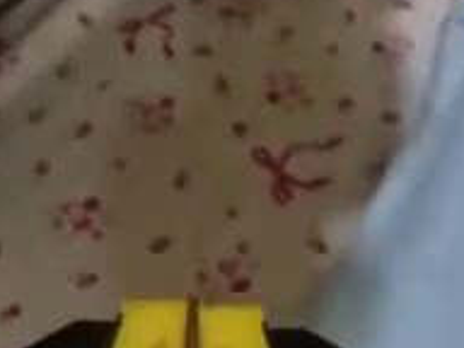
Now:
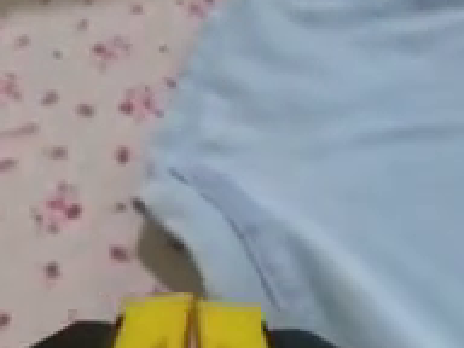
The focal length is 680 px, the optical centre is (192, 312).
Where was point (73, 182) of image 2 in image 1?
out of view
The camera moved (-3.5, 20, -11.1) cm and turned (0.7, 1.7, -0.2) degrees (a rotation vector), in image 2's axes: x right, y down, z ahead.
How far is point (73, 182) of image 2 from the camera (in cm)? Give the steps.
Match in image 1: out of view, so can't triangulate
Depth by eye ≈ 25.1 cm
